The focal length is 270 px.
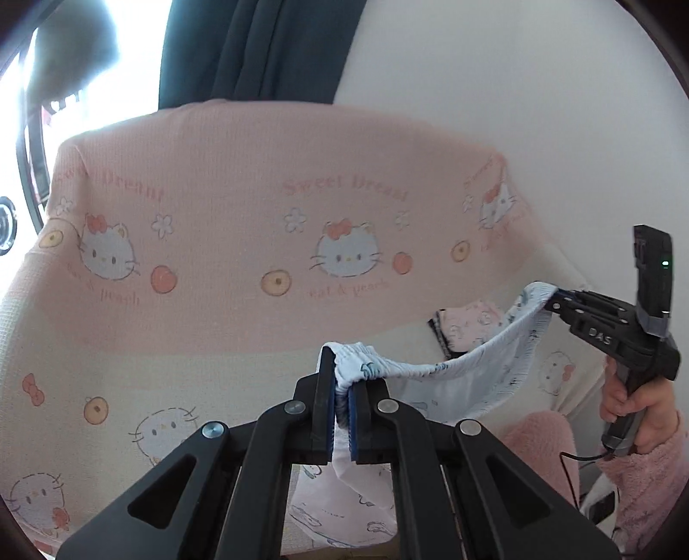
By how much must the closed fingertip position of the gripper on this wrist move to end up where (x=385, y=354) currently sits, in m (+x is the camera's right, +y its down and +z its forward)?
(0.099, 0.111, 0.423)

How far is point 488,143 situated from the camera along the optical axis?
0.744 m

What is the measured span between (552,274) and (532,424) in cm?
44.3

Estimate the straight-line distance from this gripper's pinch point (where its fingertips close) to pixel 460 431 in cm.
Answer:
7.7

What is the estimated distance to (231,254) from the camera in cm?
56.5

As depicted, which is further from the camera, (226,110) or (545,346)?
(545,346)

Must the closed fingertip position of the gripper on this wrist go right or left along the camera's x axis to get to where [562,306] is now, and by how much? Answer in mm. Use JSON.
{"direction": "right", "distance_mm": 197}

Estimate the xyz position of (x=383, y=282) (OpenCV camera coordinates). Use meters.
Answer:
(0.121, -0.013, 0.710)

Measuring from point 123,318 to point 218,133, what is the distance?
45.7cm

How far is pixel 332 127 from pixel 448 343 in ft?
1.886

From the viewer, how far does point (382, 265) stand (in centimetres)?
72.6

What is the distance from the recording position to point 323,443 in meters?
0.066

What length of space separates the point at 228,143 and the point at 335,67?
1.061ft

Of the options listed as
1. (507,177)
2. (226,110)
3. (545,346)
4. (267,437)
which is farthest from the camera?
(507,177)

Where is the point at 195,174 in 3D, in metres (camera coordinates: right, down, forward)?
(-0.313, -0.244, 0.478)

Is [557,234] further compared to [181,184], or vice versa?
[557,234]

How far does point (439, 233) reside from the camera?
77.2cm

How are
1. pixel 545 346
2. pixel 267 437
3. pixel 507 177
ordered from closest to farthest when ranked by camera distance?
pixel 267 437 < pixel 545 346 < pixel 507 177

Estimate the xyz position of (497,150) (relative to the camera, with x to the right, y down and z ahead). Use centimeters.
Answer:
(57.7, -49.9, 74.9)

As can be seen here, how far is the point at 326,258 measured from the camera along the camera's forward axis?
2.132ft

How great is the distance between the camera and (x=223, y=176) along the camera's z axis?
1.651 ft

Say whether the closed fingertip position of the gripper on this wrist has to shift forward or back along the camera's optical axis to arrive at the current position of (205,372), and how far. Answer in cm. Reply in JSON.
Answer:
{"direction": "forward", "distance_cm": 30.9}

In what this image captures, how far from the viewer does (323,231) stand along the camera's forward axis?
0.634 metres

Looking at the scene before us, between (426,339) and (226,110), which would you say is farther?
(426,339)

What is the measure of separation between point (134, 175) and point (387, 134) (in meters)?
0.617

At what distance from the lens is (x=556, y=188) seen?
1.934ft

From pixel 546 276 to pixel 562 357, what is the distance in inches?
9.26
